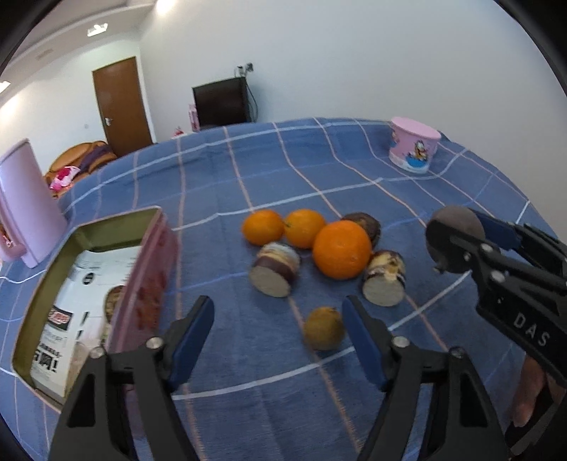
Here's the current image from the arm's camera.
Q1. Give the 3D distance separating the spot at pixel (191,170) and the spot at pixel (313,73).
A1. Looks like 1164 millimetres.

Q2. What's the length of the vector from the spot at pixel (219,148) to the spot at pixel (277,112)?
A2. The distance is about 1286 millimetres.

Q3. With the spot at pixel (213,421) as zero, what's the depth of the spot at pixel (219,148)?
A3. It's 243 millimetres deeper.

